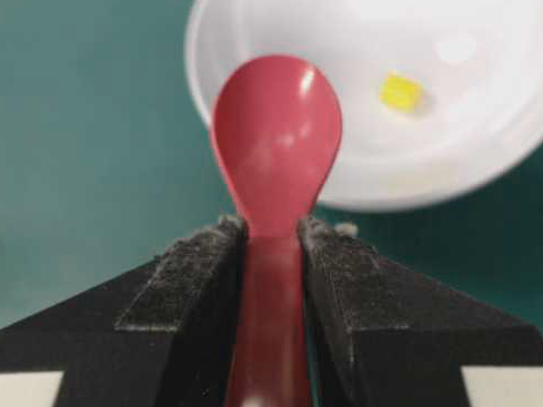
As far as I can tell, the bowl @ (490, 37) is 32.1 centimetres from the camera.
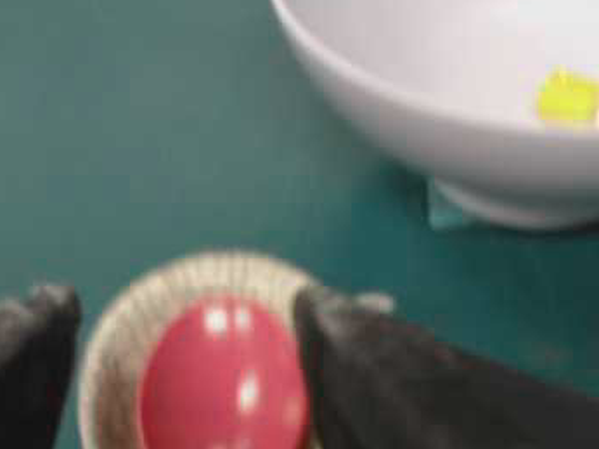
As far as I can tell, point (520, 61) is 35.1 centimetres from the camera.
